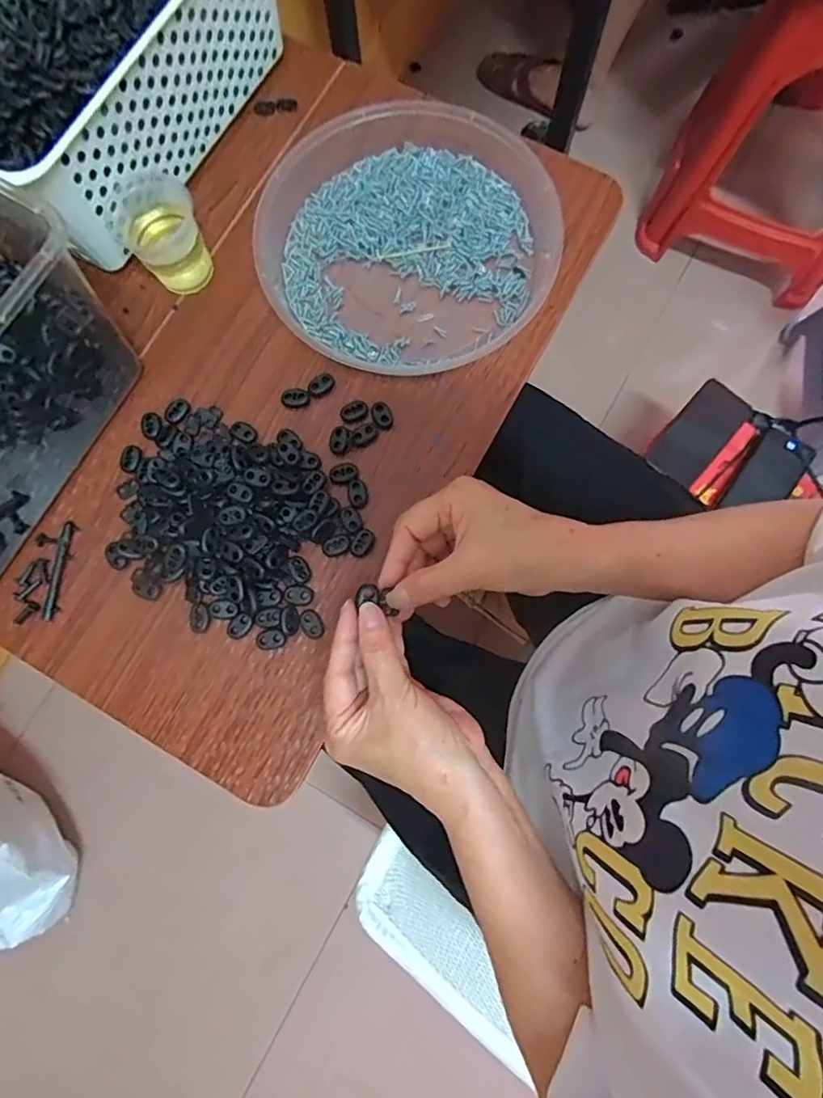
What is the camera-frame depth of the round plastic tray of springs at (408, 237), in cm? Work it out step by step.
Edge pixels: (252, 237), (563, 237)
Actual size parallel to the image plane ≈ 25.0 cm
Size in pixels = 563 − 252 = 311 px
Focal length ≈ 550 px
Depth = focal length × actual size ÷ size in pixels = 550 × 25.0 ÷ 311 = 44.2 cm
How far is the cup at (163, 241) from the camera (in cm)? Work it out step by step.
Edge pixels: (140, 174), (180, 296)
Actual size parallel to the image plane ≈ 10.2 cm
Size in pixels = √((180 − 140)² + (296 − 174)²) = 128 px
Depth = focal length × actual size ÷ size in pixels = 550 × 10.2 ÷ 128 = 43.8 cm
